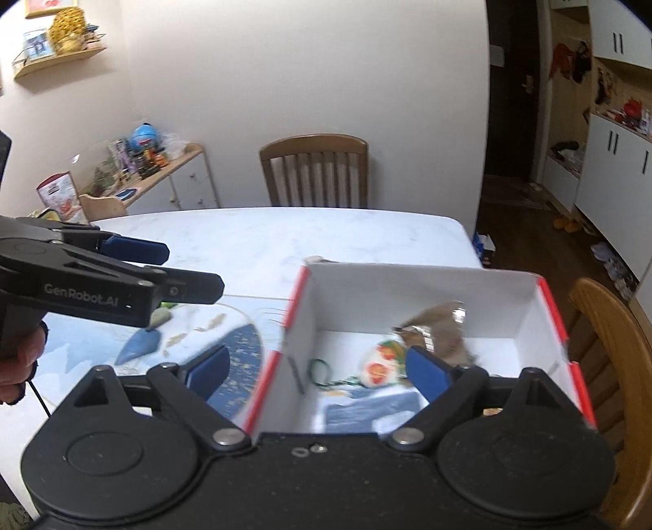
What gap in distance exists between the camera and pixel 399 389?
268mm

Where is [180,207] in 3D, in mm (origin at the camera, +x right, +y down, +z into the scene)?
(-596, -305, 1177)

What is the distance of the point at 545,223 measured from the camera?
192.5 cm

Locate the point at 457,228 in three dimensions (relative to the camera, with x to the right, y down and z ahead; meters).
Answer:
(0.277, -0.102, 0.567)

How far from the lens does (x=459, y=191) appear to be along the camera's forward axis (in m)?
1.25

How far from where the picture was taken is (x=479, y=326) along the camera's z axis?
0.34 m

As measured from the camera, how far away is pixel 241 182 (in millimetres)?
1402

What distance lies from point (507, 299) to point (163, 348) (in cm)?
47.2

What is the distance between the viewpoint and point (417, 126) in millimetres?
1101

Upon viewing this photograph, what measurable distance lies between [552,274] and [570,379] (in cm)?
178.7

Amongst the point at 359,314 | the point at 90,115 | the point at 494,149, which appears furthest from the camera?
the point at 494,149

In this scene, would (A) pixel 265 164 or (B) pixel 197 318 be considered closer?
(B) pixel 197 318

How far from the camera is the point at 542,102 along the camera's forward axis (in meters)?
1.89

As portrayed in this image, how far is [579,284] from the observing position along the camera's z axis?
400mm

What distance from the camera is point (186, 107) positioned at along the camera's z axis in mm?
1165

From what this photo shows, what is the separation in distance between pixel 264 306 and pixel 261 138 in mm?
1050

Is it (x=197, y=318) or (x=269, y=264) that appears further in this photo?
(x=269, y=264)

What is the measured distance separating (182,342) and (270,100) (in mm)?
1110

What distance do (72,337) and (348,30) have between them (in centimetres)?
131.0

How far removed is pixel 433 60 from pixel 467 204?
67.8 centimetres

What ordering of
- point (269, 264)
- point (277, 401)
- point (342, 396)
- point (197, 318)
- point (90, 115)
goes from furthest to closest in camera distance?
point (90, 115)
point (269, 264)
point (197, 318)
point (342, 396)
point (277, 401)

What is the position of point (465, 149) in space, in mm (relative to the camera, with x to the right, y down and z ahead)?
(625, -556, 1115)

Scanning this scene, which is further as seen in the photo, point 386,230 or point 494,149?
point 494,149
